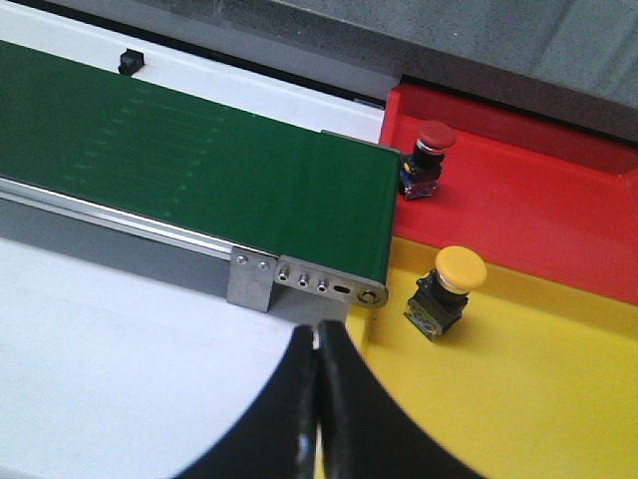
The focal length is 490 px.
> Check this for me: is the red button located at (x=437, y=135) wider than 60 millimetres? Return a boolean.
False
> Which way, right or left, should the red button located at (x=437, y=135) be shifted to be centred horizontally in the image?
Left.
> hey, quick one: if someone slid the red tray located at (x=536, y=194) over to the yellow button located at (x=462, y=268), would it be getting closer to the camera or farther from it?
Closer.
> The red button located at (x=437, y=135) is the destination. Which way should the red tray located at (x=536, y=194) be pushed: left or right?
Left.
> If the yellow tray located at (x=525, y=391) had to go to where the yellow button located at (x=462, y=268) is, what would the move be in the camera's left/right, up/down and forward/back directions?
Left by 57 millimetres / up by 97 millimetres / back by 30 millimetres.
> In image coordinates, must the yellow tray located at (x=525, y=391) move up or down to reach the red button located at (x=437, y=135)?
Up.
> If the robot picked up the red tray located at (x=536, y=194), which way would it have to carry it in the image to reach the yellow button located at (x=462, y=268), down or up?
Down.
